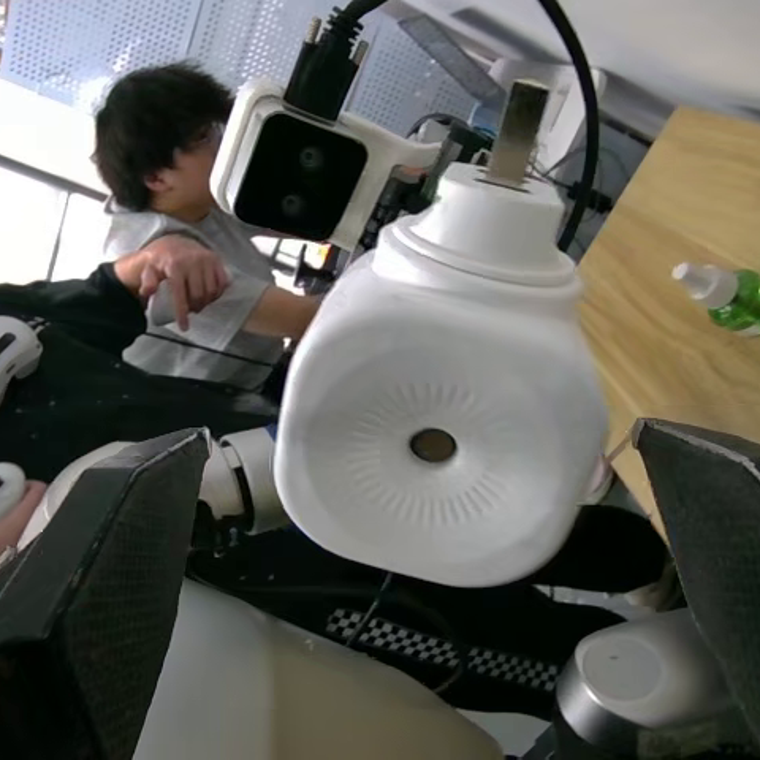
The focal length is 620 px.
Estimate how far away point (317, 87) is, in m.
0.207
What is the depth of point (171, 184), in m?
0.980
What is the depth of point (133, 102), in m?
0.952
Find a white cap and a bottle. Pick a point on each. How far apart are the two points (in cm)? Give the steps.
White cap: at (711, 285), depth ~ 42.6 cm
Bottle: at (746, 304), depth ~ 42.5 cm
Offset in the image plane ~ 2.8 cm
Depth offset = 42.6 - 42.5 = 0.1 cm
Total distance = sqrt(offset in the image plane**2 + depth offset**2) = sqrt(2.8**2 + 0.1**2) = 2.8 cm
